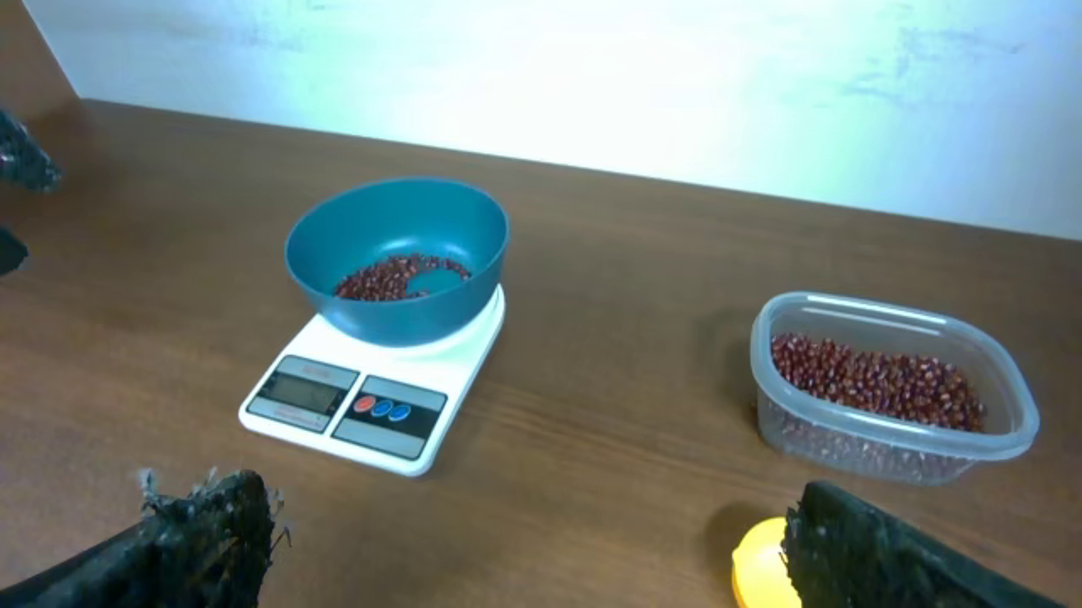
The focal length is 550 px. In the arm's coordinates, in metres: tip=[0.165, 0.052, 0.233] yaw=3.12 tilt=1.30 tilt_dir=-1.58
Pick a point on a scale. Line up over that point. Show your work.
Scale: at (359, 399)
Spot straight below the gripper: below the picture
Offset right in the picture ≈ -0.136 m
Offset up in the picture ≈ 0.213 m
Picture right, in the arm's axes = (cos(yaw), sin(yaw)) = (cos(3.12), sin(3.12)) = (-1.000, 0.022)
Picture up, in the arm's axes = (-sin(yaw), cos(yaw)) = (-0.022, -1.000)
Move = offset right × picture right + offset up × picture up = -0.136 × (-1.000, 0.022) + 0.213 × (-0.022, -1.000) = (0.131, -0.216) m
Target = tip + move = (0.165, 0.052) + (0.131, -0.216) = (0.296, -0.164) m
Distance to move = √(0.131² + (-0.216)²) = 0.253 m
Already lined up (within 0.02 m)? 0.253 ≥ 0.02, so no
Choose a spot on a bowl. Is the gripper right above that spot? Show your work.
Bowl: at (430, 217)
Spot straight below the gripper: below the picture
Offset right in the picture ≈ -0.102 m
Offset up in the picture ≈ 0.379 m
Picture right, in the arm's axes = (cos(yaw), sin(yaw)) = (cos(3.12), sin(3.12)) = (-1.000, 0.022)
Picture up, in the arm's axes = (-sin(yaw), cos(yaw)) = (-0.022, -1.000)
Move = offset right × picture right + offset up × picture up = -0.102 × (-1.000, 0.022) + 0.379 × (-0.022, -1.000) = (0.094, -0.381) m
Target = tip + move = (0.165, 0.052) + (0.094, -0.381) = (0.259, -0.329) m
Distance to move = √(0.094² + (-0.381)²) = 0.392 m
Lined up (within 0.02 m)? 0.392 ≥ 0.02, so no
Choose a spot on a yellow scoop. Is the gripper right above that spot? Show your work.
Yellow scoop: at (756, 556)
Spot straight below the gripper: below the picture
Offset right in the picture ≈ 0.122 m
Offset up in the picture ≈ 0.097 m
Picture right, in the arm's axes = (cos(yaw), sin(yaw)) = (cos(3.12), sin(3.12)) = (-1.000, 0.022)
Picture up, in the arm's axes = (-sin(yaw), cos(yaw)) = (-0.022, -1.000)
Move = offset right × picture right + offset up × picture up = 0.122 × (-1.000, 0.022) + 0.097 × (-0.022, -1.000) = (-0.124, -0.094) m
Target = tip + move = (0.165, 0.052) + (-0.124, -0.094) = (0.041, -0.042) m
Distance to move = √((-0.124)² + (-0.094)²) = 0.156 m
Lined up (within 0.02 m)? 0.156 ≥ 0.02, so no
